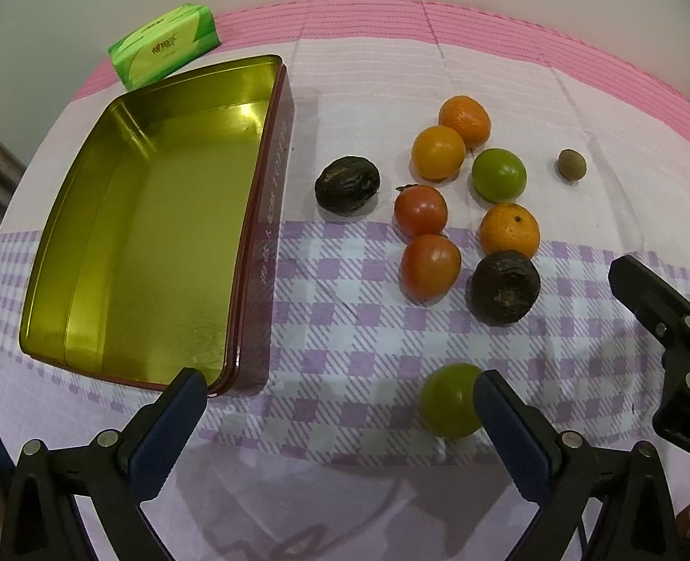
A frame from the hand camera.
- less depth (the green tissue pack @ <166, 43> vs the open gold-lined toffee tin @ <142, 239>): the open gold-lined toffee tin
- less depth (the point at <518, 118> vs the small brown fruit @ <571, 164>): the small brown fruit @ <571, 164>
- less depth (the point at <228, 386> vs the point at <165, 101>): the point at <228, 386>
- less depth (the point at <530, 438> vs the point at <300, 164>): the point at <530, 438>
